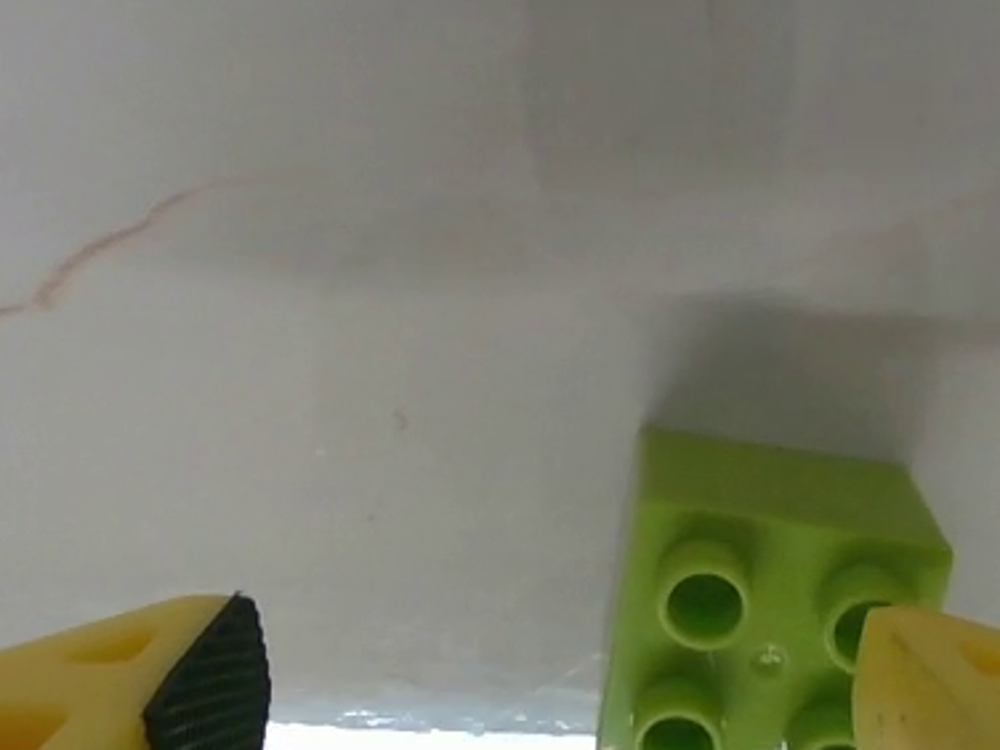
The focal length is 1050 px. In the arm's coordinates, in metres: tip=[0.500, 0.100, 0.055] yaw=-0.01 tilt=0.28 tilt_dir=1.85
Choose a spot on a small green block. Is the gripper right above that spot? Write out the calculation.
Small green block: pixel (764, 554)
Going straight down, the gripper lands at: (579, 504)
Error right in the picture ≈ 0.019 m
Error up in the picture ≈ 0.002 m
Picture right, in the arm's axes = (cos(yaw), sin(yaw)) = (cos(-0.01), sin(-0.01)) = (1.000, -0.010)
Picture up, in the arm's axes = (-sin(yaw), cos(yaw)) = (0.010, 1.000)
Move = error right × picture right + error up × picture up = 0.019 × (1.000, -0.010) + 0.002 × (0.010, 1.000) = (0.019, 0.002) m
Target = tip + move = (0.500, 0.100) + (0.019, 0.002) = (0.519, 0.102) m
Distance to move = √(0.019² + 0.002²) = 0.019 m
Lined up (within 0.02 m)? 0.019 < 0.02, so yes
